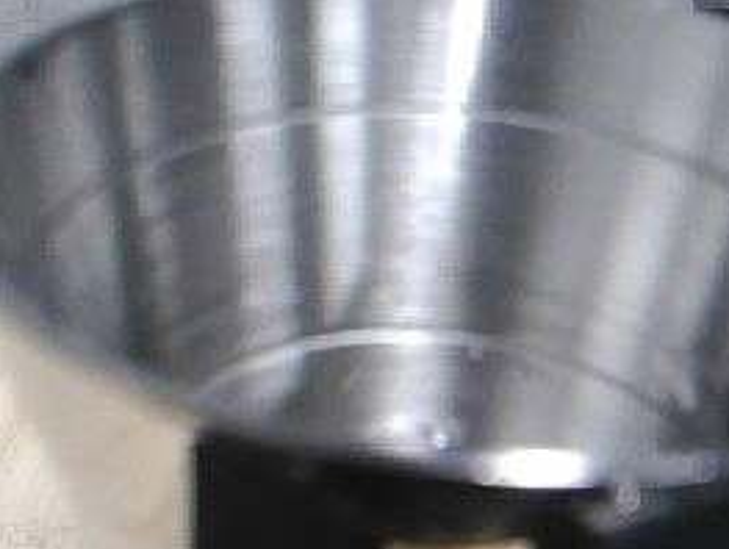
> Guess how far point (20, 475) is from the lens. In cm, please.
30.2 cm.
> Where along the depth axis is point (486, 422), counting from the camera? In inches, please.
5.6 in.
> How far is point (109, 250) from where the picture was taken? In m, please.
0.118 m.
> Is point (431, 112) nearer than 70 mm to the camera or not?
No.
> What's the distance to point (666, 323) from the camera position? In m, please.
0.131 m.
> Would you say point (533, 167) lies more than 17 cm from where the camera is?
No.
